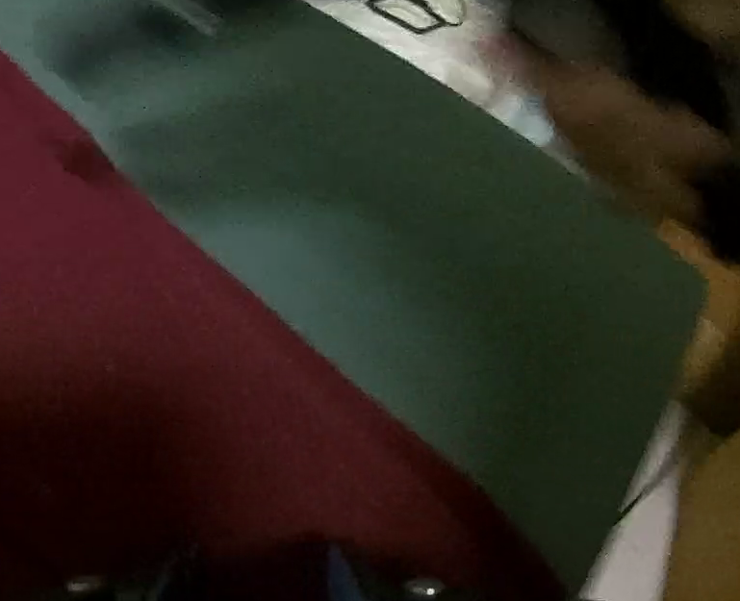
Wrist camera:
### what is distance of the spot @ <344, 204> to the camera
Round it.
0.27 meters.

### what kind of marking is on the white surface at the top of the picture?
black outlined drawing

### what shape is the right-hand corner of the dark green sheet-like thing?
slightly rounded

### So how far away from us is the surface at <307, 79> in this picture? Round it.
0.32 meters.

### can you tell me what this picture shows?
a blurry close-up of a flat, dark green surface next to a deep red one, with a bit of white with black lines at the top and blurry brown and tan shapes on the right.

